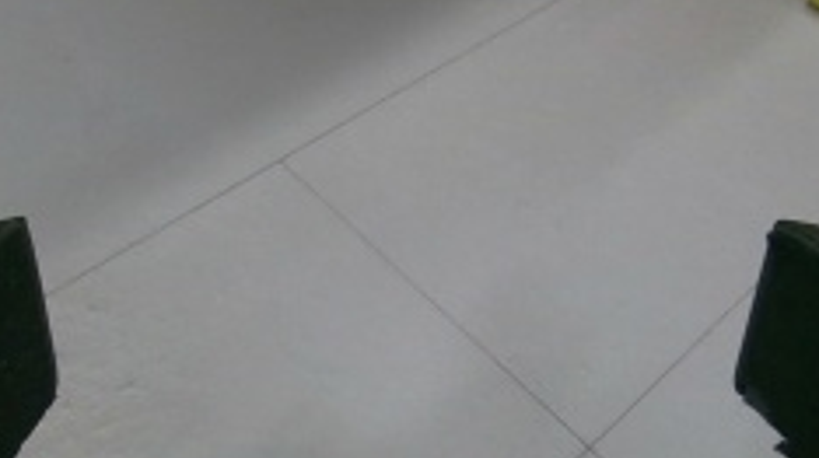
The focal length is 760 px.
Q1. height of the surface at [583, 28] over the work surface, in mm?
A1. 0

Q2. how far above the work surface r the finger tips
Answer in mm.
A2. 41

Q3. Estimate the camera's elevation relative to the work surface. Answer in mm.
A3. 129

